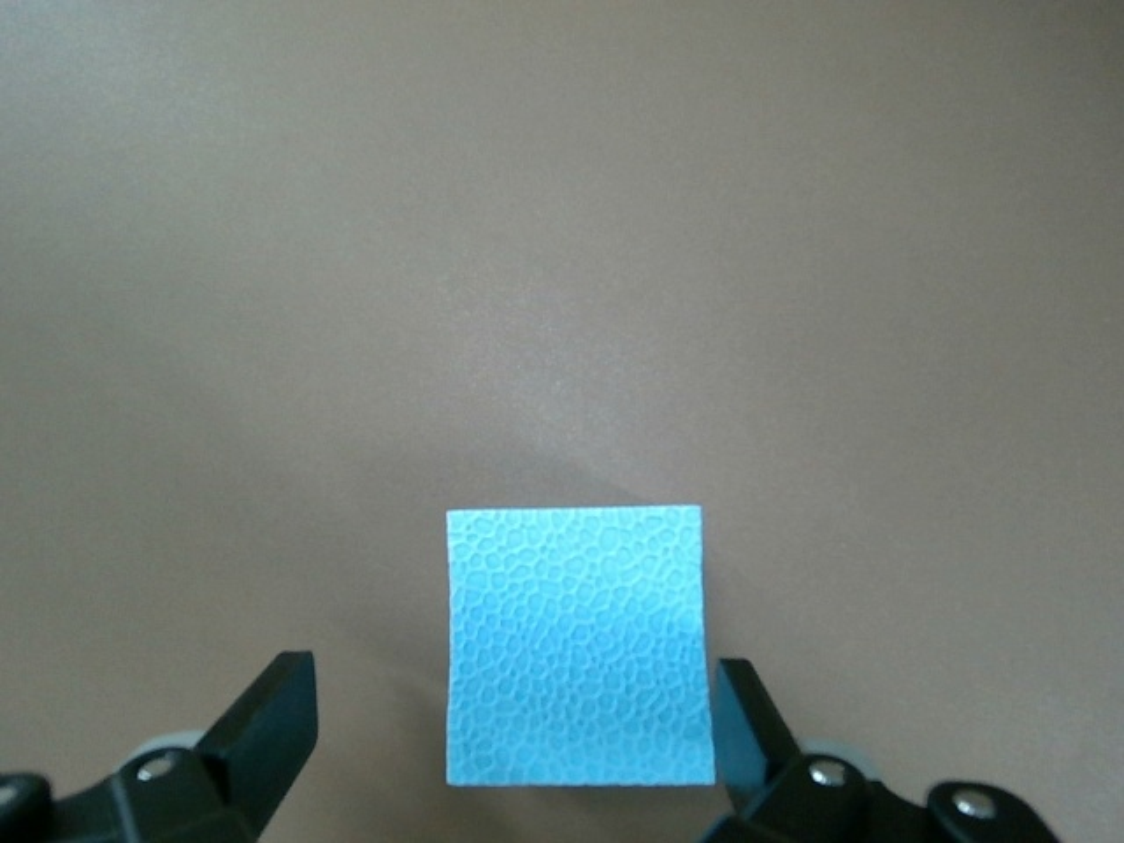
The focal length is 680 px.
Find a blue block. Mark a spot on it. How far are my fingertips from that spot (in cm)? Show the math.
Where the fingertips would meet: at (521, 671), depth ≈ 16.4 cm
Blue block: at (580, 641), depth ≈ 15.6 cm
Ahead = object depth − fingertip depth = 15.6 − 16.4 = -0.8 cm
Right of the fingertips ≈ 1.4 cm
Down from the fingertips ≈ -1.0 cm
Total distance = √(ahead² + right² + down²) = √((-0.8)² + 1.4² + (-1.0)²) = 1.9 cm
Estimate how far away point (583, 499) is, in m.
0.216
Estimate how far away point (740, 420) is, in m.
0.219
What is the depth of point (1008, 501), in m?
0.210
